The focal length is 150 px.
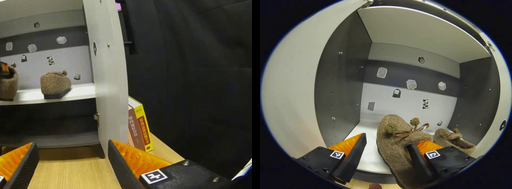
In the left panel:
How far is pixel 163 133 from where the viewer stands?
114.8 cm

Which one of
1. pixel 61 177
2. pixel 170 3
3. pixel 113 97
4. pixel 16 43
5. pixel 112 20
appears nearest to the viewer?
pixel 112 20

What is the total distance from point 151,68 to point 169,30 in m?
0.337

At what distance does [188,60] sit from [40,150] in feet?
3.411

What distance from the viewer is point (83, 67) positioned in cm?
71.0

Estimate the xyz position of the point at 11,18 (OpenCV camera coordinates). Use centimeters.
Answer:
(-56.1, -44.7, 46.7)

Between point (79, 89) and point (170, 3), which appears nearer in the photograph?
point (79, 89)

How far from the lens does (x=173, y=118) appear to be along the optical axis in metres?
1.068

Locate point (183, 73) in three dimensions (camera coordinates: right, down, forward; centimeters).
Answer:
(41.2, -13.8, 94.2)

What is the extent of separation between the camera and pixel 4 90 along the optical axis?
13.42 inches

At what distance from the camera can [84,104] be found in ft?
2.396

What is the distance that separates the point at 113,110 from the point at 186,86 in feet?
2.678

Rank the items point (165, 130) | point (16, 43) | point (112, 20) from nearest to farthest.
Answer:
point (112, 20) → point (16, 43) → point (165, 130)

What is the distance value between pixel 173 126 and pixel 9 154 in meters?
1.112

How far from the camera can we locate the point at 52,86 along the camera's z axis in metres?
0.384

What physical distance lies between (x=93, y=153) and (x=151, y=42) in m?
0.866

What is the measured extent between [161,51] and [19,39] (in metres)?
0.946

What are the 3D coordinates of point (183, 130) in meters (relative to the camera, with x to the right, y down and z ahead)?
(0.457, 0.310, 1.009)

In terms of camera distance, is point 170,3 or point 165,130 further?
point 165,130

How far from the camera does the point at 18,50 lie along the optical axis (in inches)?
21.88

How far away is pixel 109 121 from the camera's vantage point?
12.37 inches

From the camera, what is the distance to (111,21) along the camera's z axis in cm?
19.2
